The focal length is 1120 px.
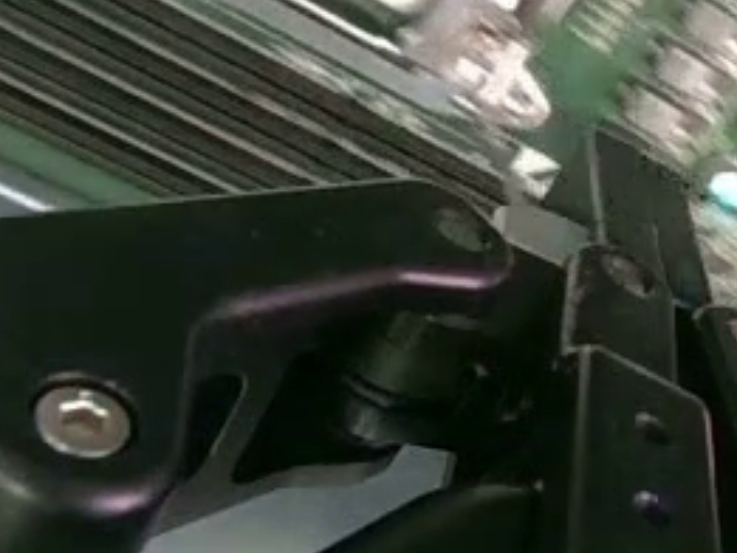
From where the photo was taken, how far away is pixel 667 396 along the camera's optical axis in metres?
0.096

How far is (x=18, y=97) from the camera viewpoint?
0.763 ft

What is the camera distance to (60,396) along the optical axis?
0.245 feet

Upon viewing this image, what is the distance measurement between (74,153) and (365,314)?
0.492ft

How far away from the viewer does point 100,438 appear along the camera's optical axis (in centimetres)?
7.3

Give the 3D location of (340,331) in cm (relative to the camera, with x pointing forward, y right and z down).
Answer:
(10.5, -0.2, 0.5)

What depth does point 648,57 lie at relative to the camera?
8.48 inches

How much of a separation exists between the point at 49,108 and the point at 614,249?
0.143 m

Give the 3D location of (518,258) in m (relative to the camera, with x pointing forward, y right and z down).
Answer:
(0.122, 0.017, -0.002)

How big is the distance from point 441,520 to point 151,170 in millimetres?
168

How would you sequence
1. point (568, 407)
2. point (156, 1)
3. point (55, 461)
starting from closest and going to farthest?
point (55, 461) < point (568, 407) < point (156, 1)

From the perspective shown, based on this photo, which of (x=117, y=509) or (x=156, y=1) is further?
(x=156, y=1)

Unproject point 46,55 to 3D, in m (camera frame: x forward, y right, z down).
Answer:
(0.227, -0.061, -0.043)

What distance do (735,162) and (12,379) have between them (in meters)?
0.180

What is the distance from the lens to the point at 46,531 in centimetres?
6.9

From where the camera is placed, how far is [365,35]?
0.710 feet

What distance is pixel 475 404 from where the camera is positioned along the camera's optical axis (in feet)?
0.375

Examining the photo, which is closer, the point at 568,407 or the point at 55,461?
the point at 55,461

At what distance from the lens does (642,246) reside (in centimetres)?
13.3

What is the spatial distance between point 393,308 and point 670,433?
28 millimetres

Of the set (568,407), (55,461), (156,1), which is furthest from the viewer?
(156,1)

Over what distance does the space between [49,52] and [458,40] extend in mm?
79
